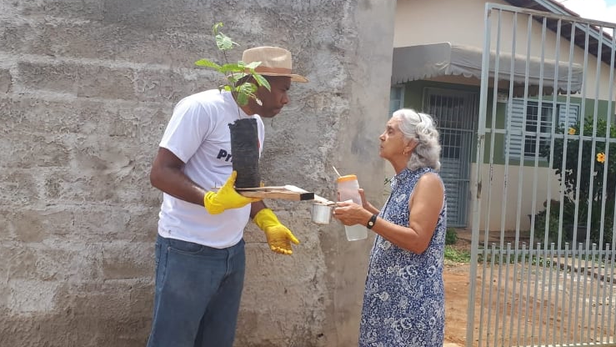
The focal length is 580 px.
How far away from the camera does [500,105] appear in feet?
33.9

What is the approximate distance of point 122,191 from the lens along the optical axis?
3.07m

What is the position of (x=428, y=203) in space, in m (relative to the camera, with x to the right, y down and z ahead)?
(0.53, 0.13, 2.53)

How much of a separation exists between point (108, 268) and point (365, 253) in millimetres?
1491

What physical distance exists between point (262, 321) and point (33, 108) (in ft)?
5.55

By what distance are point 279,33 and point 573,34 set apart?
7.30 ft

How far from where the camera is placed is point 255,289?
11.0 feet

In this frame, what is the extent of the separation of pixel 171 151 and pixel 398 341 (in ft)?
4.20

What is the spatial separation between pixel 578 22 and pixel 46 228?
3818 millimetres

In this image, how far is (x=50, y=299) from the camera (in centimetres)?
298

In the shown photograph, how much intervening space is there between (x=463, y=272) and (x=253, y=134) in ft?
19.1

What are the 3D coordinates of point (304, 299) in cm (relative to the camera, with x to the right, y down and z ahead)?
(-2, 75, 344)

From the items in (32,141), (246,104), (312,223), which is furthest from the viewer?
(312,223)

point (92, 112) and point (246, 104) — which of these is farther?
point (92, 112)

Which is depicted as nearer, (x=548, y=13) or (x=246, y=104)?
(x=246, y=104)

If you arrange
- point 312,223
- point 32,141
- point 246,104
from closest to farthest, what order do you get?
point 246,104 < point 32,141 < point 312,223

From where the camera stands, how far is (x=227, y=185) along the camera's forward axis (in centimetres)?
220

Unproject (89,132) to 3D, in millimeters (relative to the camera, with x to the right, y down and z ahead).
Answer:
(-1134, -214, 2999)

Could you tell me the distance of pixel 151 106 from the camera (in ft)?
10.1

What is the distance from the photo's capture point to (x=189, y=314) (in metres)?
2.41

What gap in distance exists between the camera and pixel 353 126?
352 centimetres

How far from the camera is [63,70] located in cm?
294

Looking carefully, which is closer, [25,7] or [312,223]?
[25,7]
